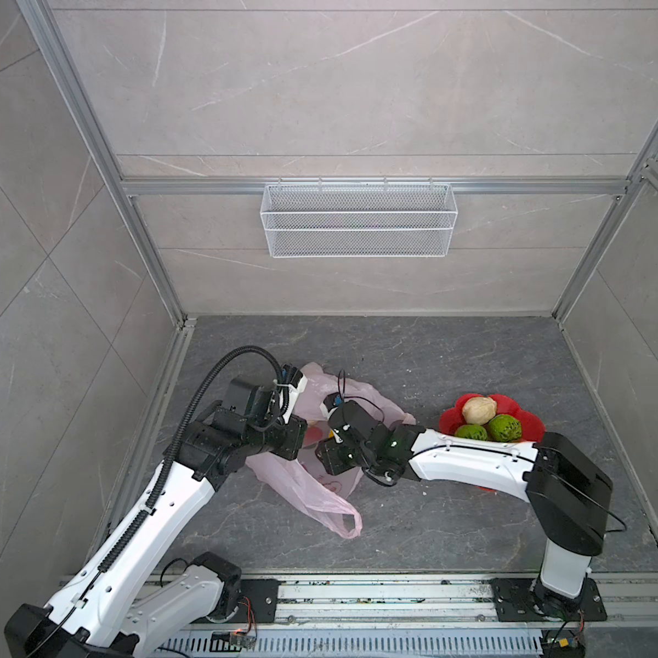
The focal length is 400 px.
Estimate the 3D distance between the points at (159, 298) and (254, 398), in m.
0.77
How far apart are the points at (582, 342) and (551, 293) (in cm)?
17.3
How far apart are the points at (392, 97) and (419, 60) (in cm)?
7.8
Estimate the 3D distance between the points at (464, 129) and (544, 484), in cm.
74.3
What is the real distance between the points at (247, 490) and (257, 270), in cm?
59.6
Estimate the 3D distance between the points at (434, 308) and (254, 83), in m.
0.77
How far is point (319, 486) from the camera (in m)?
0.68
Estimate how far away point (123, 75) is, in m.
0.77
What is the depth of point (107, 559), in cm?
41.5
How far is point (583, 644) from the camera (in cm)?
71.6
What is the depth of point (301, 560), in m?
0.80
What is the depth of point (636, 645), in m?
0.71
